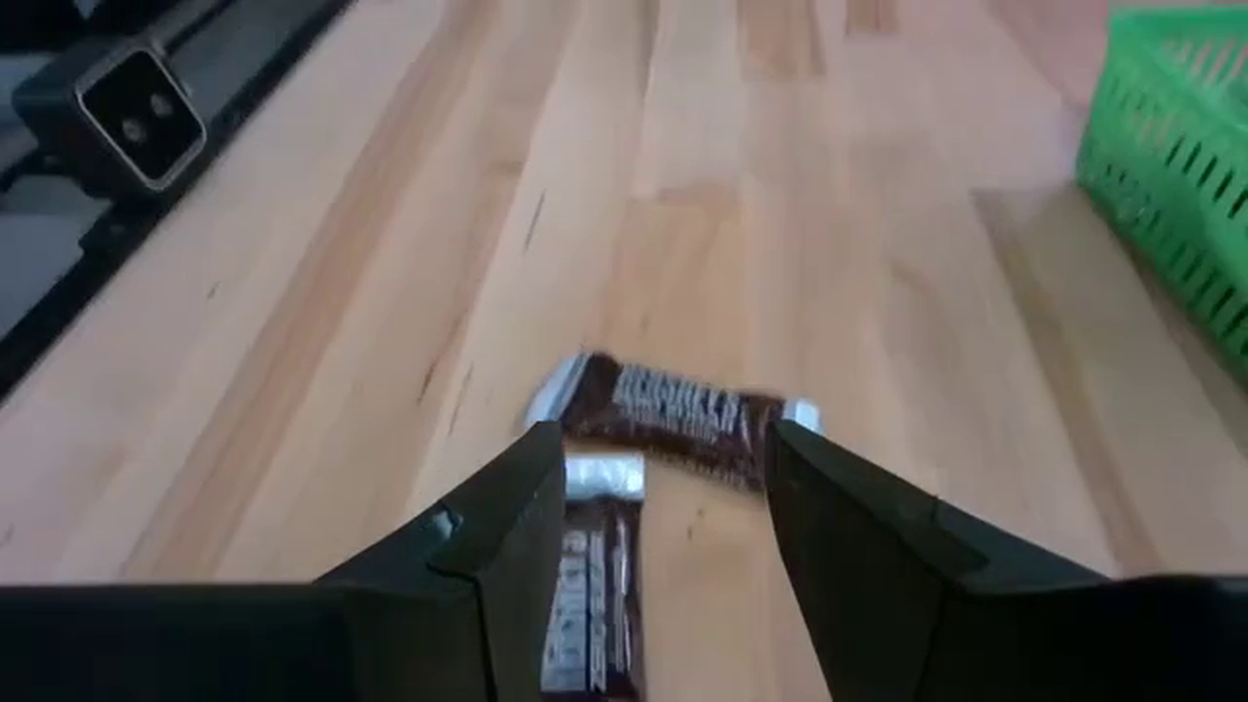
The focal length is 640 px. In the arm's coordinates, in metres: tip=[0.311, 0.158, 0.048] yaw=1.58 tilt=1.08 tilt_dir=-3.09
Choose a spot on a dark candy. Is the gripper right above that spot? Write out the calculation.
Dark candy: at (587, 587)
Spot straight below the gripper: (686, 583)
Gap right in the picture ≈ -0.022 m
Gap up in the picture ≈ -0.003 m
Picture right, in the arm's axes = (cos(yaw), sin(yaw)) = (cos(1.58), sin(1.58)) = (-0.009, 1.000)
Picture up, in the arm's axes = (-sin(yaw), cos(yaw)) = (-1.000, -0.009)
Move = gap right × picture right + gap up × picture up = -0.022 × (-0.009, 1.000) + (-0.003) × (-1.000, -0.009) = (0.003, -0.022) m
New position = tip + move = (0.311, 0.158) + (0.003, -0.022) = (0.314, 0.136) m
Distance to move = √(0.003² + (-0.022)²) = 0.022 m
Lined up (within 0.02 m)? 0.022 ≥ 0.02, so no
